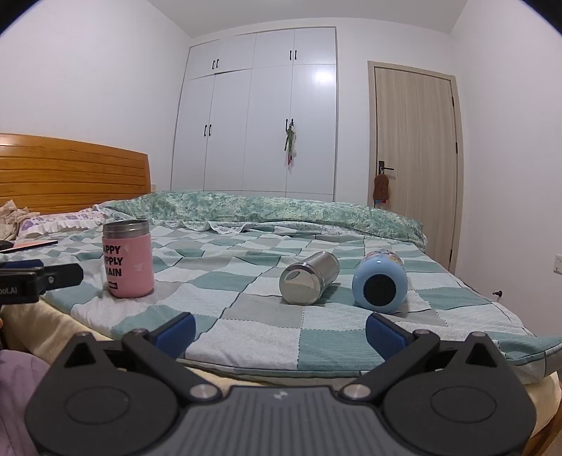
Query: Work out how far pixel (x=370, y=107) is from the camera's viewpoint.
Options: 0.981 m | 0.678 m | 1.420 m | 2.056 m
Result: 2.056 m
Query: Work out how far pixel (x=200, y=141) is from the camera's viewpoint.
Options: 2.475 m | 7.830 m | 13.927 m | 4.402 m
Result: 2.475 m
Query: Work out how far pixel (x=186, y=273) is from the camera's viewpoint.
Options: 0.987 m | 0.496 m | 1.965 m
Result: 0.496 m
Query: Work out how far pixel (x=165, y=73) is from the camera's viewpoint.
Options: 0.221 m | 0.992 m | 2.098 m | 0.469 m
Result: 2.098 m
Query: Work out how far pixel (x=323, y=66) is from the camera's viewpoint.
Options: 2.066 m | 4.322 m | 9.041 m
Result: 2.066 m
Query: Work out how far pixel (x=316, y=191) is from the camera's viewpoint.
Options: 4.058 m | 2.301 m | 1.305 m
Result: 2.301 m
